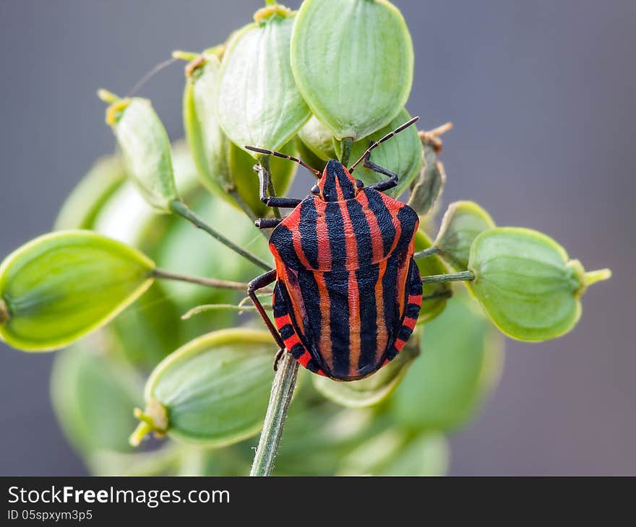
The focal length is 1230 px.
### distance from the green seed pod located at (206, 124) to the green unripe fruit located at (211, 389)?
about 1.3 centimeters

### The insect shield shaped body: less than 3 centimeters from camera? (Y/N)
N

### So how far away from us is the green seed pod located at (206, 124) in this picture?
about 5.9 centimeters

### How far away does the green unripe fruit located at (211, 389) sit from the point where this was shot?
about 5.8 centimeters

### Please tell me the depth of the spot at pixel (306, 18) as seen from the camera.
about 5.4 centimeters

